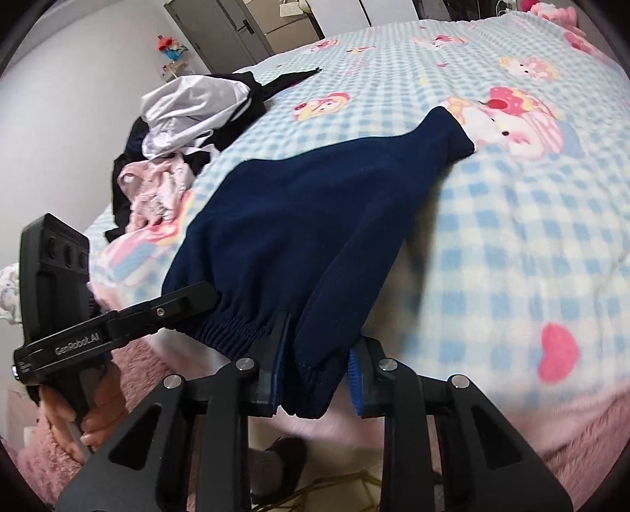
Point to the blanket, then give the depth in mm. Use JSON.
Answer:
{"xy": [512, 236], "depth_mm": 117}

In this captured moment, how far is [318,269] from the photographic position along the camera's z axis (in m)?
0.132

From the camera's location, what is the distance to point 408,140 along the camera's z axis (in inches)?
7.19

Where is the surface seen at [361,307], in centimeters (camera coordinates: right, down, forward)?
(2.1, 2.2, 10.5)

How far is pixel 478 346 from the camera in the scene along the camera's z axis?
104 mm

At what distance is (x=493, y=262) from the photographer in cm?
11.6

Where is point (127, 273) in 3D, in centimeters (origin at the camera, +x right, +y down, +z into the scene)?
(-23.8, 2.0, 24.4)

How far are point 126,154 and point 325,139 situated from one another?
0.531 m

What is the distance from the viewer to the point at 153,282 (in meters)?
0.241

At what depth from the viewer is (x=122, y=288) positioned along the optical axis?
0.786ft

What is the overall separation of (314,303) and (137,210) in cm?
43.6

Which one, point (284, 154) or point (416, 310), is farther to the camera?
point (284, 154)

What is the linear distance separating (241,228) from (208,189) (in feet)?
0.669

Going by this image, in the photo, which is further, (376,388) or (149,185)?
(149,185)

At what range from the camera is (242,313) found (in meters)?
0.134

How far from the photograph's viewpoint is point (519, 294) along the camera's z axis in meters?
0.102

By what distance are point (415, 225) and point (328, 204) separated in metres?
0.065
